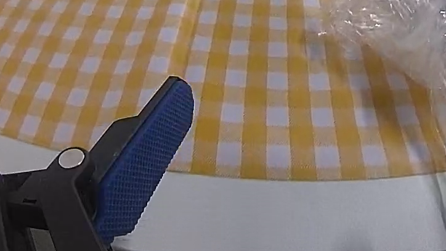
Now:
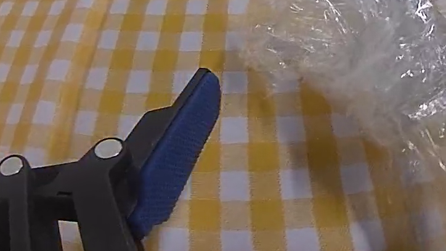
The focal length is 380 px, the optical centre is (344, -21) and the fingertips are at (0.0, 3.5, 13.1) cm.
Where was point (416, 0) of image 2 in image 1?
out of view
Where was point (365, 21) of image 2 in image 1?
[418, 5]
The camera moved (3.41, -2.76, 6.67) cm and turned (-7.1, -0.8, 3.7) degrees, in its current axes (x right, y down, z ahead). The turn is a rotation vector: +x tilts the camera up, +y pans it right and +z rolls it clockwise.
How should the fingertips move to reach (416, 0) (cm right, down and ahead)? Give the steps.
In image 1: out of view, so can't triangulate
Depth ~ 13.1 cm
Right of the camera = (x - centre x) * depth / focal length = (416 - 344) * 13.1 / 380 = 2.5 cm
Down from the camera = (y - centre y) * depth / focal length = (0 - (-21)) * 13.1 / 380 = 0.7 cm
Offset = (right, down, depth) - fingertips = (2.5, 0.7, 13.1) - (0.0, 3.5, 13.1) = (2.5, -2.8, 0.0) cm
Between the fingers? no
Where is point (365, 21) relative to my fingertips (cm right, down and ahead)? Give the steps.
In image 1: (418, 5)
Lens distortion: small
With the camera's turn undone = (418, 5) rotated by (7.1, 0.8, -3.7) degrees = (424, -47)
Disparity in y = -47 - 21 = -68 px
Pixels from centre = -47 - (-21) = -26 px
Depth = (focal length * move down - pixels from centre * move ahead) / disparity = (380 * (-2.76) - (-26) * 6.67) / (-68) = (-1048.8 - (-173.42)) / (-68) = -875.38 / (-68) = 12.9 cm
Right of the camera = (x - centre x) * depth / focal length = (365 - 344) * 12.9 / 380 = 0.7 cm
Down from the camera = (y - centre y) * depth / focal length = (21 - (-21)) * 12.9 / 380 = 1.4 cm
Offset = (right, down, depth) - fingertips = (0.7, 1.4, 12.9) - (0.0, 3.5, 13.1) = (0.7, -2.1, -0.2) cm
Between the fingers? no
